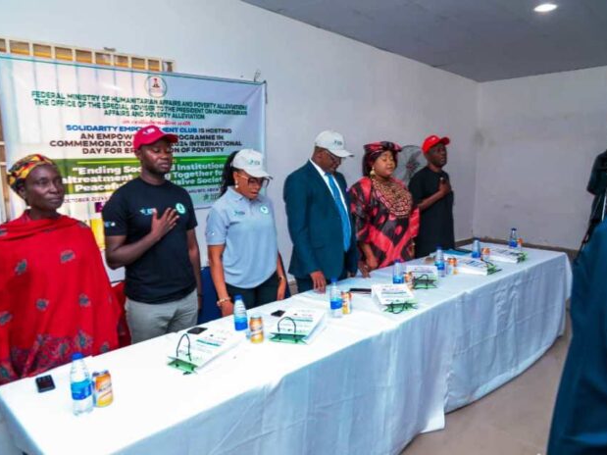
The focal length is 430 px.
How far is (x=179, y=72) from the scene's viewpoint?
3042mm

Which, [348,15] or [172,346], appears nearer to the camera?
[172,346]

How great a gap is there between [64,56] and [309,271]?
196cm

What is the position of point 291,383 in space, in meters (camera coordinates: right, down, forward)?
(-0.04, 0.47, 1.28)

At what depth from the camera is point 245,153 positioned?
1.91 meters

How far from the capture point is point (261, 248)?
1.99 meters

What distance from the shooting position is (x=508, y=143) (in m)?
6.32

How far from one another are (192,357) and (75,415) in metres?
0.34

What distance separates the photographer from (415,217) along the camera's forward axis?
2.64m

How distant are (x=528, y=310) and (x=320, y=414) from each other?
1703 mm

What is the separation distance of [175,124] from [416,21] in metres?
2.30

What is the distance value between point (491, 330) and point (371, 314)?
878 mm

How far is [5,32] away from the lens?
2.31 metres

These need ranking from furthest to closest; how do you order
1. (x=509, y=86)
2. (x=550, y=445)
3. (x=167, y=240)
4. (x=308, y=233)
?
(x=509, y=86) > (x=308, y=233) > (x=167, y=240) > (x=550, y=445)

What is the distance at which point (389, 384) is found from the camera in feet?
5.31

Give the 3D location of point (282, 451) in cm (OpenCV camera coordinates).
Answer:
(-6, 68, 129)

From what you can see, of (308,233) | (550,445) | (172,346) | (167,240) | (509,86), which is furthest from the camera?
(509,86)

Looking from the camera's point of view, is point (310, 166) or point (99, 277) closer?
point (99, 277)

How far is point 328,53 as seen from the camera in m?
4.06

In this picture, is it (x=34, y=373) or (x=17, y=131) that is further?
(x=17, y=131)

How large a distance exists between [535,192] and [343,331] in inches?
222

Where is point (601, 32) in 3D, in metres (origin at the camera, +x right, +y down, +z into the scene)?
(2.83, -1.84, 4.04)

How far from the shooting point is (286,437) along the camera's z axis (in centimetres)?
129
